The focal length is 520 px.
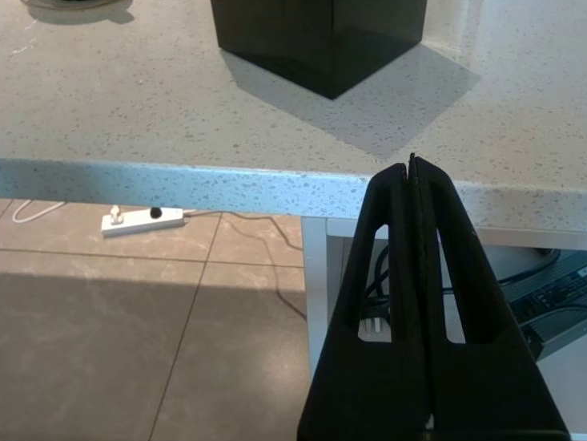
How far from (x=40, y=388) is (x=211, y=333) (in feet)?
1.193

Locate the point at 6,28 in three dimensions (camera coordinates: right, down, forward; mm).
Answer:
(-250, -170, 485)

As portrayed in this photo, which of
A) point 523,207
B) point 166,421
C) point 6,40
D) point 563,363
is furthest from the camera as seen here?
point 166,421

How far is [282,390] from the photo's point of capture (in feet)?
3.734

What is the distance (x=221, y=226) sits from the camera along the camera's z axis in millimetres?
1446

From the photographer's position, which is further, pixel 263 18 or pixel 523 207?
pixel 263 18

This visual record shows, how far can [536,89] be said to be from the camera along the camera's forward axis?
40.4 centimetres

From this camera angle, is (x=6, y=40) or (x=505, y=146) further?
(x=6, y=40)

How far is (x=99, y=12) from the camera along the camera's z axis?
50.1 cm

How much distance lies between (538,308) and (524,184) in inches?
15.37

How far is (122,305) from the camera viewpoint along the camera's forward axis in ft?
4.328

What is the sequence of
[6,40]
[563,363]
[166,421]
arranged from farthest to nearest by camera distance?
[166,421] → [563,363] → [6,40]

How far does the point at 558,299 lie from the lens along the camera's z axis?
0.659 metres

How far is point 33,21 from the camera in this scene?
0.494 meters

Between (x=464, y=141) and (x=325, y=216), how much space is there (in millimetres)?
114

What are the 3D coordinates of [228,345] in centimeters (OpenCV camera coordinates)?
(-14.2, 28.1, 122.3)

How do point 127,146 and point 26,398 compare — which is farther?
point 26,398

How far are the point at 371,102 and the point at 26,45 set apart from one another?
0.298 m

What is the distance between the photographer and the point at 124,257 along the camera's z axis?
141.0cm

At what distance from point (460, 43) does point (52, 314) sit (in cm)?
118.7

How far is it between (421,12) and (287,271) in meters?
0.956

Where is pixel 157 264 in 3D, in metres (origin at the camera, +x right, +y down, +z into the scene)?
(-0.340, 0.108, 1.387)

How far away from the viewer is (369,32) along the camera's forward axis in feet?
1.290
